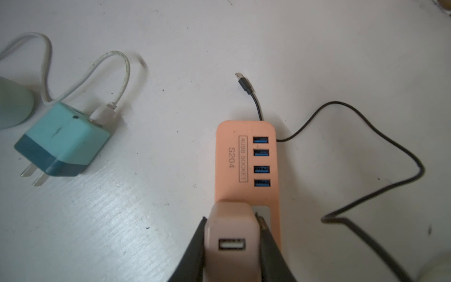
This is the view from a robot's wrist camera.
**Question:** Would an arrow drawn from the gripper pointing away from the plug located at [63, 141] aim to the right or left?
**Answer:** Right.

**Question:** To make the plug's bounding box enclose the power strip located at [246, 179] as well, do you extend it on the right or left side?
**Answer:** Right.

